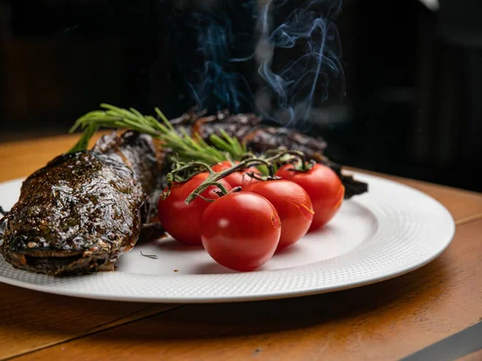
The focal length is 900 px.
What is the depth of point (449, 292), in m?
0.440
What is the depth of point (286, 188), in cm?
49.4
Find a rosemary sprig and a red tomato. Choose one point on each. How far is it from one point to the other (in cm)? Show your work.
Rosemary sprig: at (157, 132), depth ≈ 57.9 cm
Red tomato: at (241, 231), depth ≈ 45.2 cm
Gap in the image plane ≈ 7.5 cm
Depth gap = 57.9 − 45.2 = 12.7 cm
Total distance = √(gap in the image plane² + depth gap²) = √(7.5² + 12.7²) = 14.7 cm
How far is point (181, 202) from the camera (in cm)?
50.1
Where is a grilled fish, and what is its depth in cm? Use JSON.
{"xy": [80, 209], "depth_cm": 45.0}
